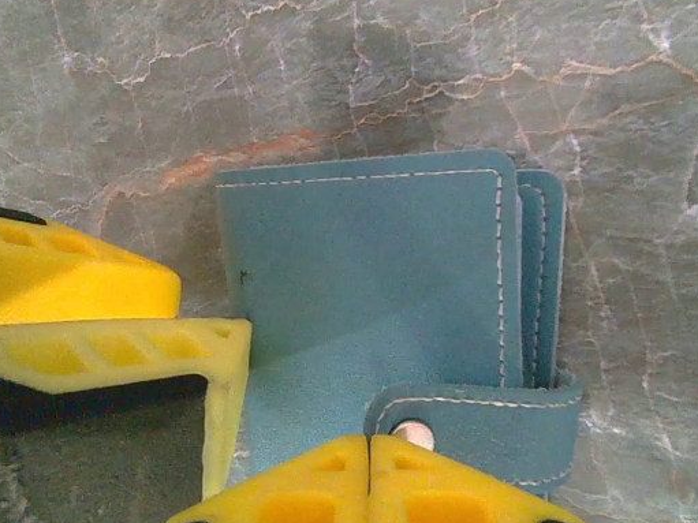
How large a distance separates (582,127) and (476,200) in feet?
0.09

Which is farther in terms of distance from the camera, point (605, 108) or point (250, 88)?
point (250, 88)

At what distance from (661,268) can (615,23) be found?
0.05 meters

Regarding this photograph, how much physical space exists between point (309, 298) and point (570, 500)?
0.07m

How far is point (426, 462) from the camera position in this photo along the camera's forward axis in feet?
0.26

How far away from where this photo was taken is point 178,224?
15.6 centimetres

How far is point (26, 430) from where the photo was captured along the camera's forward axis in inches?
2.71

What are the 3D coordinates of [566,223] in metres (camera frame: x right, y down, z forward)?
(0.045, -0.008, 0.108)

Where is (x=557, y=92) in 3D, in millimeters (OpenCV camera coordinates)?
(41, -34, 104)

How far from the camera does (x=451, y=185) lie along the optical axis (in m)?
0.10

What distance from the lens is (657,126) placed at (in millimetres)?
97

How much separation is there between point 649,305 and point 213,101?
0.377ft

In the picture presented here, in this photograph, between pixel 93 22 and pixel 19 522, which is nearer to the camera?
pixel 19 522

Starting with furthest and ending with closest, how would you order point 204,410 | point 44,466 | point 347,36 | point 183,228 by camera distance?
1. point 183,228
2. point 347,36
3. point 204,410
4. point 44,466

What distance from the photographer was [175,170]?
15.2 centimetres

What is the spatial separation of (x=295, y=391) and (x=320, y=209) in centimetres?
4.3

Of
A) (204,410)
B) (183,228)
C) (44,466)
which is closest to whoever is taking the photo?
(44,466)

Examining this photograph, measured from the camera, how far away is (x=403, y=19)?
115 mm

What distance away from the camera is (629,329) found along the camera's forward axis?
10.6 cm

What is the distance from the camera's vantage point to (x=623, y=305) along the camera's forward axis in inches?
4.17

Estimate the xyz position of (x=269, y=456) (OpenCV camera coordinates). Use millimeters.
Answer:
(-20, 48, 133)

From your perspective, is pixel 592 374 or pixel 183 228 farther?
pixel 183 228

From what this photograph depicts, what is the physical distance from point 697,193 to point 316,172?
0.241ft
